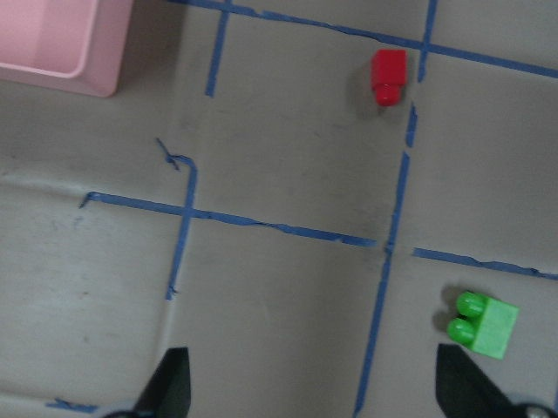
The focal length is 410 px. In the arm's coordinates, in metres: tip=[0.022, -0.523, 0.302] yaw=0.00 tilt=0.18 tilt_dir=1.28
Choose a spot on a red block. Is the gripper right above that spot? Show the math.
Red block: at (388, 77)
Spot straight below the gripper: (278, 275)
Gap right in the image ~ 0.121 m
Gap up in the image ~ 0.216 m
Image right, in the arm's axes = (cos(yaw), sin(yaw)) = (cos(0.00), sin(0.00)) = (1.000, 0.000)
Image up, in the arm's axes = (-sin(yaw), cos(yaw)) = (0.000, 1.000)
Move = gap right * image right + gap up * image up = 0.121 * (1.000, 0.000) + 0.216 * (0.000, 1.000) = (0.121, 0.216) m
Goal = tip + move = (0.022, -0.523) + (0.121, 0.216) = (0.143, -0.307) m
Length of the move = sqrt(0.121**2 + 0.216**2) = 0.248 m
Lined up (within 0.02 m)? 0.248 >= 0.02, so no
